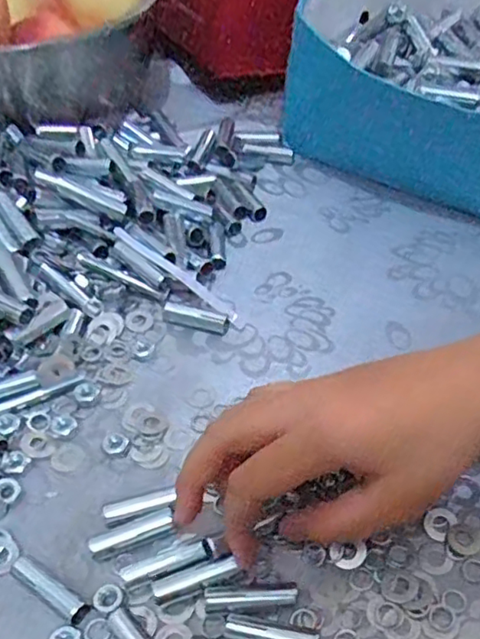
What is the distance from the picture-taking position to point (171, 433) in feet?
1.045

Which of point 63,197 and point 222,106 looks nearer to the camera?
point 63,197

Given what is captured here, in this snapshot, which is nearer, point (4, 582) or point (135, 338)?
point (4, 582)

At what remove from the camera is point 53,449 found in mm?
315

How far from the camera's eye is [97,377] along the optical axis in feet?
1.145

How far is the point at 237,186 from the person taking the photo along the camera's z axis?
47.3 centimetres

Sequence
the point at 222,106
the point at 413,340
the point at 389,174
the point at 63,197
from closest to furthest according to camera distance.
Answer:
the point at 413,340
the point at 63,197
the point at 389,174
the point at 222,106

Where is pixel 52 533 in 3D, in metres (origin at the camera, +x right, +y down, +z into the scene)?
(-0.087, 0.101, 0.279)

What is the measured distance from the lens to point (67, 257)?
39.4 cm

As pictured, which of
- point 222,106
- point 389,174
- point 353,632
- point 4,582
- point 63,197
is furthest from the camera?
point 222,106

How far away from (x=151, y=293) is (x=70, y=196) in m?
0.077

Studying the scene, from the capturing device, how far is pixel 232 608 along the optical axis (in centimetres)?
23.7

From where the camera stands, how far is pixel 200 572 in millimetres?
251

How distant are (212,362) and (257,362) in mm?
26

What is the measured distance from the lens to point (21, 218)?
39.3cm

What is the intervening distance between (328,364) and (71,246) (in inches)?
6.79

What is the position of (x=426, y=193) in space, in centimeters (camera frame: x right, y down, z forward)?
(13.7, -8.8, 45.7)

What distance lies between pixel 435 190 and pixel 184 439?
0.875 feet

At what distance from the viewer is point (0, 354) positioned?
35.0cm

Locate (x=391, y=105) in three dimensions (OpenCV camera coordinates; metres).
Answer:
(0.104, -0.139, 0.438)

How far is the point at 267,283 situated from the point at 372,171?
0.444 feet

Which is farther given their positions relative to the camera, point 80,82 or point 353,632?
point 80,82

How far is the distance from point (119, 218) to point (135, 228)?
12mm
